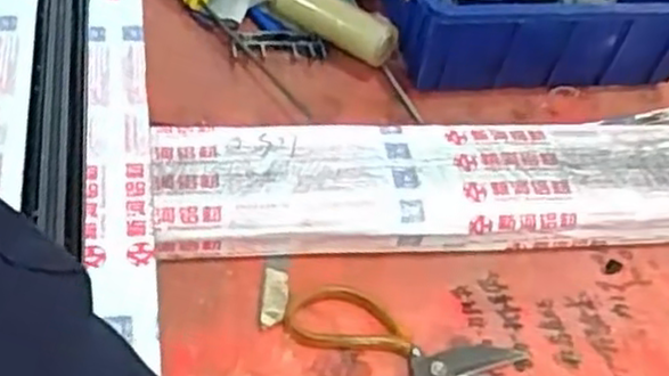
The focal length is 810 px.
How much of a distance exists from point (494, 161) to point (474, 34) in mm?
121

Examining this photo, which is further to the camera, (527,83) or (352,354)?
(527,83)

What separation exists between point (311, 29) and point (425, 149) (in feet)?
0.623

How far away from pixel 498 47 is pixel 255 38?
8.96 inches

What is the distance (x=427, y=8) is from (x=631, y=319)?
29.7 cm

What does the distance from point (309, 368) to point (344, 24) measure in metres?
0.332

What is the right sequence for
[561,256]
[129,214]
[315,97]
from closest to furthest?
[129,214] < [561,256] < [315,97]

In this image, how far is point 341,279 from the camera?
631 mm

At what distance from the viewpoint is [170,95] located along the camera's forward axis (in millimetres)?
739

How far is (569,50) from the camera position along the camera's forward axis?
0.742m

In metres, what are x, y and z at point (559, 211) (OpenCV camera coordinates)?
(0.174, 0.017, 0.641)

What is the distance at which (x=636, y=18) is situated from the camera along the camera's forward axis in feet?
2.366

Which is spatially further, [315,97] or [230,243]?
[315,97]

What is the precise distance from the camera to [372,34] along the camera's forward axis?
751mm

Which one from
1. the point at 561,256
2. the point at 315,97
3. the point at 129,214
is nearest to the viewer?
the point at 129,214

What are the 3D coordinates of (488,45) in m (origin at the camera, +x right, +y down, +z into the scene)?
(0.137, -0.128, 0.724)

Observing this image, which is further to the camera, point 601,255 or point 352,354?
point 601,255

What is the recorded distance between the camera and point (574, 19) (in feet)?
2.330

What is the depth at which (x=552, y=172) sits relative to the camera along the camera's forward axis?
0.659 metres

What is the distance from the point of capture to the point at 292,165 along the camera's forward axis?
635 millimetres

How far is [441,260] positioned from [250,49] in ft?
0.889

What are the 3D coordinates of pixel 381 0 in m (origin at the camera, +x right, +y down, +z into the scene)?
(0.048, -0.194, 0.831)

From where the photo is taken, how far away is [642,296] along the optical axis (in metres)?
0.658
